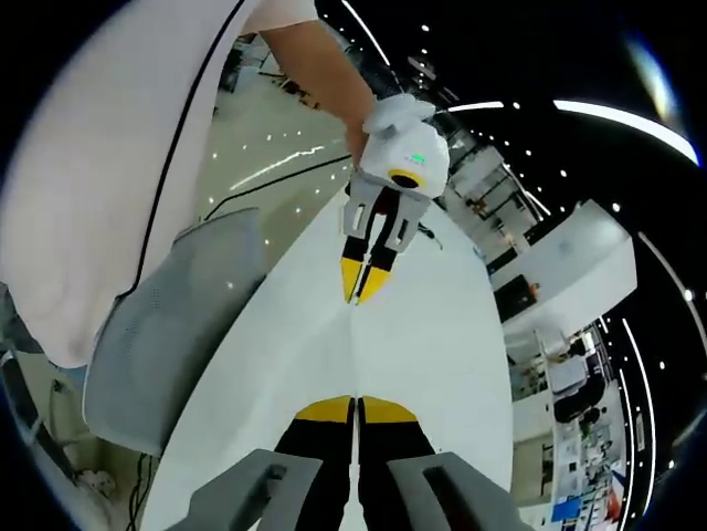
- Distance from camera: which is greater, the surface at (463, 455) or the surface at (316, 199)?
- The surface at (316, 199)
- Tell me which of the surface at (283, 136) and the surface at (424, 401) is more distant from the lens.
- The surface at (283, 136)
- For this image, determine the depth of the surface at (250, 272). Use cm. Say it as you would aloud.
- Forty-four centimetres
- What is the true 3D distance from the surface at (316, 199) to the surface at (424, 401)? Use cm. Say it as you would aloud.
- Two hundred thirty-eight centimetres
- Please determine how far apart the surface at (346, 357) and the surface at (204, 343) are. Use cm. Say it as you would aloud.
- Twenty-nine centimetres
- For this image, determine the depth of the surface at (346, 357). Use cm. Say it as you would aloud.
- Forty-nine centimetres
- What is the distance between the camera and the surface at (204, 343)? Use cm. Say it as you would aloud.
- Thirty-four centimetres
